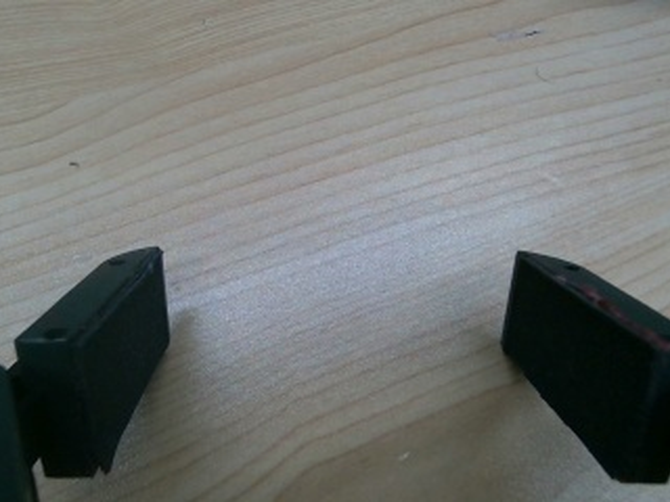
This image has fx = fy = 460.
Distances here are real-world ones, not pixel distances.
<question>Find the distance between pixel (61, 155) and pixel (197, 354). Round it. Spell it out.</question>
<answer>Seven centimetres.</answer>
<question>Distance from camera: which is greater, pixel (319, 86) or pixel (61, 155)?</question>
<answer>Pixel (319, 86).</answer>
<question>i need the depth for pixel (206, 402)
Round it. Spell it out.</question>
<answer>Ten centimetres.</answer>
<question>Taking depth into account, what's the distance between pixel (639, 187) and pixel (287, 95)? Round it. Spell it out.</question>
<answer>Ten centimetres.</answer>
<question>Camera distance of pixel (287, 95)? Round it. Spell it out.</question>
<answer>Fourteen centimetres.</answer>
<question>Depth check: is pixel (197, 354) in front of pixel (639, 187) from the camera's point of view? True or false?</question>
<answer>True.</answer>
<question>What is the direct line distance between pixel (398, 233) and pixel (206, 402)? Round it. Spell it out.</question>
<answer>Six centimetres.</answer>
